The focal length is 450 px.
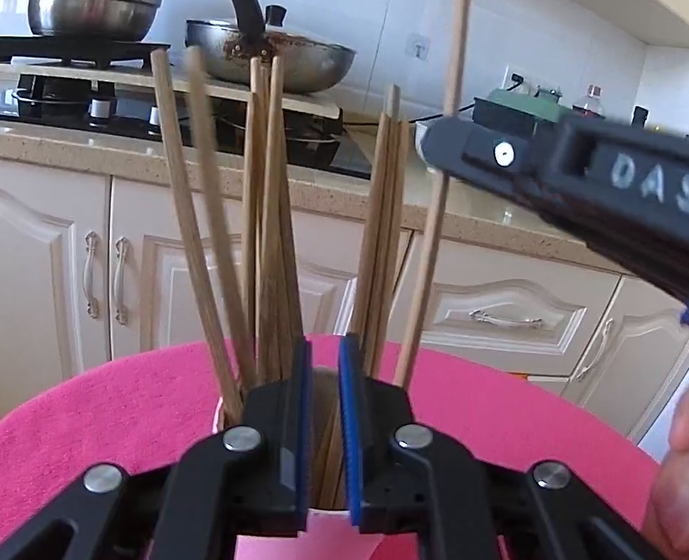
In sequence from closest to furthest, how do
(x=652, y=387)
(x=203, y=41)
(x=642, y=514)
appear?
(x=642, y=514) < (x=203, y=41) < (x=652, y=387)

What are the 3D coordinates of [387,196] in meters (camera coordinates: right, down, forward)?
(0.018, -0.034, 0.184)

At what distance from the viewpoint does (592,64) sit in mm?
1020

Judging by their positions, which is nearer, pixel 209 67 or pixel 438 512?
pixel 438 512

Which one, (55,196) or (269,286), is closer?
(269,286)

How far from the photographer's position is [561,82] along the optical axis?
104.0cm

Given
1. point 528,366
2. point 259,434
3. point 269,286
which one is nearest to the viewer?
point 259,434

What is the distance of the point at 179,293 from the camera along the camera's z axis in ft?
1.94

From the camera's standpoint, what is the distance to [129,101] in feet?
2.09

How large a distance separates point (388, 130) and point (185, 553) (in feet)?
0.57

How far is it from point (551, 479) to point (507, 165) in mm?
81

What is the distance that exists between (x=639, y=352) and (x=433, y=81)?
0.79 m

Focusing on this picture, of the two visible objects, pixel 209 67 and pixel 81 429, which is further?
pixel 209 67

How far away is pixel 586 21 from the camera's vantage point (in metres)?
0.96

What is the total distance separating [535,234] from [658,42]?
3.133 ft

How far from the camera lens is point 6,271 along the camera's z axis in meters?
0.55

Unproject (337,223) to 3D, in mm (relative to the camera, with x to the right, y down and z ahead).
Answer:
(-9, -70, 559)

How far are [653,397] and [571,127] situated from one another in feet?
3.58

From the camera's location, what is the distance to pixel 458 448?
0.258 feet

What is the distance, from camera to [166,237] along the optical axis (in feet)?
1.80

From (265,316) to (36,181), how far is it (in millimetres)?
518

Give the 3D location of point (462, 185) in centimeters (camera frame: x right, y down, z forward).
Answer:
(20.6, -16.1, 74.8)

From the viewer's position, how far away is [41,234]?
52.8cm
